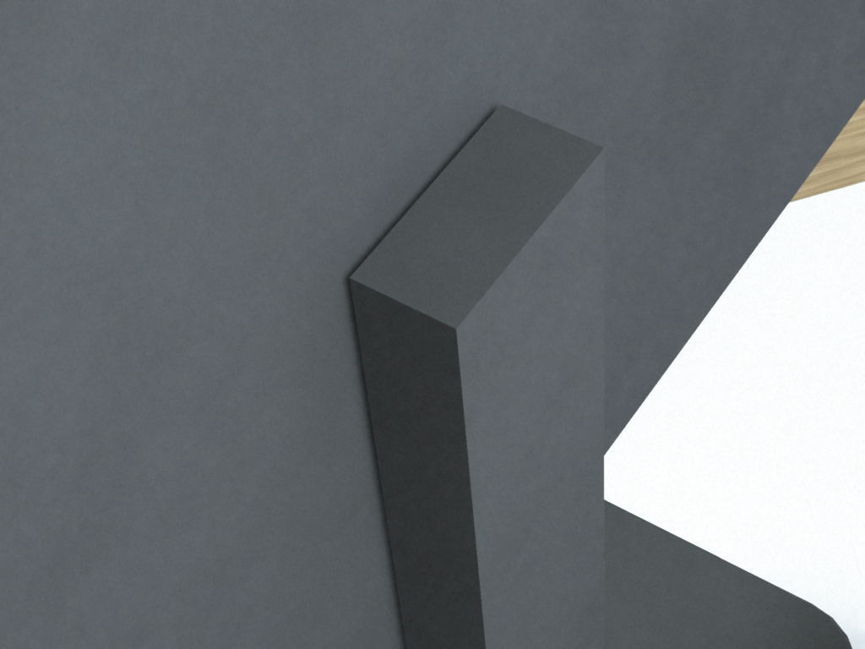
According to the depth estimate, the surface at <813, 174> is 1.727 m from the camera.
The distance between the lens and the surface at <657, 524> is 0.681 m.
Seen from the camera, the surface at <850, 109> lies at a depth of 0.655 m.
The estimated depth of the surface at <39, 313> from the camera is 0.308 m.
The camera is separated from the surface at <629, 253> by 0.529 m.
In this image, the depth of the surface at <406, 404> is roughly 0.413 m.
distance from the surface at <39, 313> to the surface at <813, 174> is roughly 1.477 m
